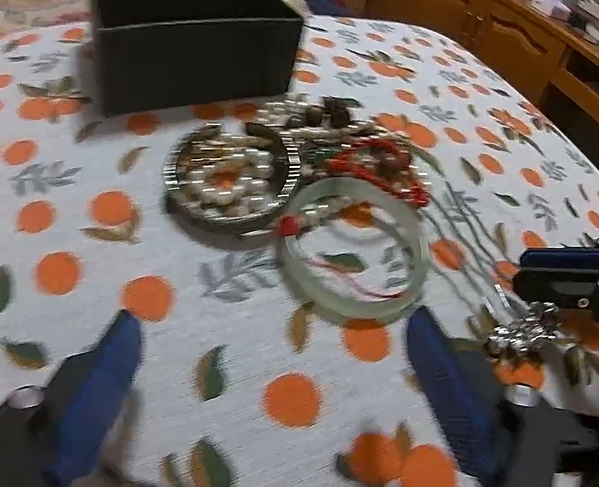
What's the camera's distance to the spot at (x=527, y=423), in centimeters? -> 6.8 centimeters, roughly.
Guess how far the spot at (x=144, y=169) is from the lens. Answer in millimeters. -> Around 198 millimeters.
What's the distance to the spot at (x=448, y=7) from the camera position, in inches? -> About 54.4 inches from the camera.
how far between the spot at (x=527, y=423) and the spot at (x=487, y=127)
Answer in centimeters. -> Somewhere around 29.9 centimeters.
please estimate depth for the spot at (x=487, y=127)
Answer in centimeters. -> Somewhere near 31.1 centimeters.
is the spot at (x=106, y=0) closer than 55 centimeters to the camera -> Yes.
